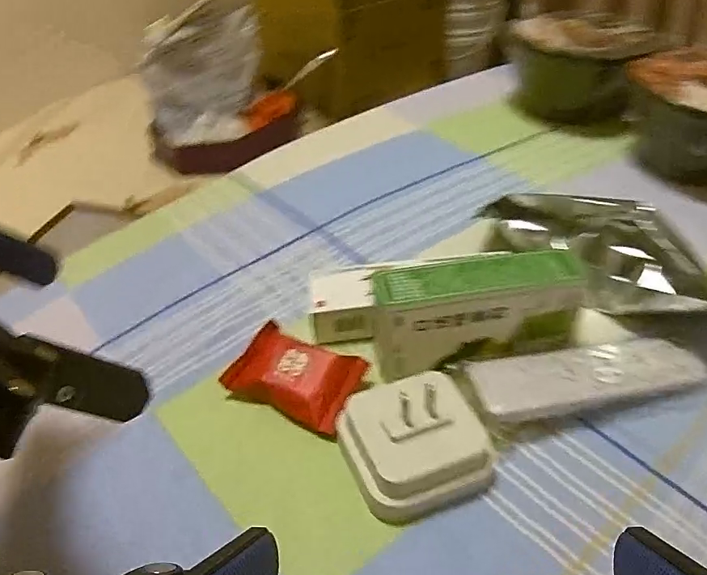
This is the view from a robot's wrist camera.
1. Distance of the spot at (369,444) from the lens, in centimeters?
26.2 cm.
2. camera-to-spot at (634,31) minus camera-to-spot at (623,340), in centimeters?
Approximately 22.4 cm.
3. Range to the spot at (374,23), in centimeters?
Depth: 118.5 cm.
4. Depth reading at the spot at (326,9), in centimeters?
I'd estimate 110.2 cm.
